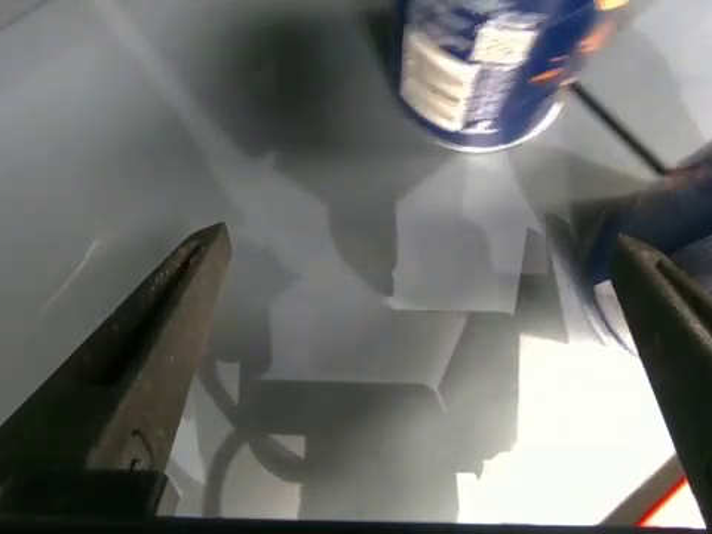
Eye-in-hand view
- How far away does the spot at pixel 209,448 sit from the point where this was shot? Answer in m.
- 0.156 m
- Which lies at a shorter distance from the camera: the spot at pixel 103,404 or the spot at pixel 30,214?
- the spot at pixel 103,404
- Not the pixel distance, the real one: how far is the spot at pixel 341,192 from the spot at pixel 103,404? Answer in m.
- 0.111 m
- What is the depth value of the spot at pixel 266,46? Answer in m.
- 0.184 m
- i need the depth for the spot at pixel 341,192
Answer in m.
- 0.170 m
